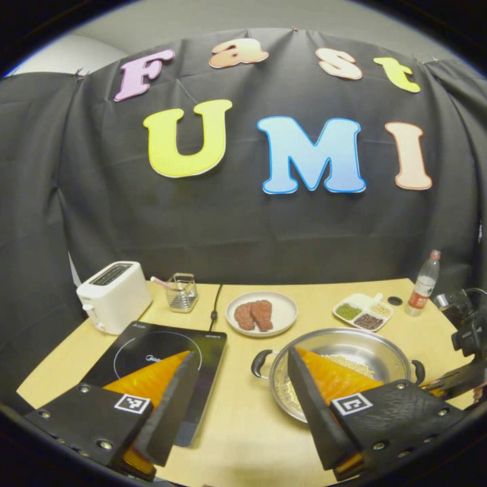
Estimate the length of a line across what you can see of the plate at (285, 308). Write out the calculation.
Actual size ≈ 21.9 cm
Opposite edges: (226, 314), (297, 314)
Size in the image = 297 − 226 = 71 px
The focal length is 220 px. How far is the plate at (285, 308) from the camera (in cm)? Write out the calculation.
Depth = focal length × actual size / size in the image = 220 × 21.9 / 71 = 67.9 cm
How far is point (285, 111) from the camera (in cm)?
61.4
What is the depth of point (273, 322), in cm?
60.0
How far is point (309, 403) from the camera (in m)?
0.083
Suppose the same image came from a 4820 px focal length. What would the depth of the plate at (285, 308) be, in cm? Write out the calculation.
Depth = focal length × actual size / size in the image = 4820 × 21.9 / 71 = 1486.7 cm
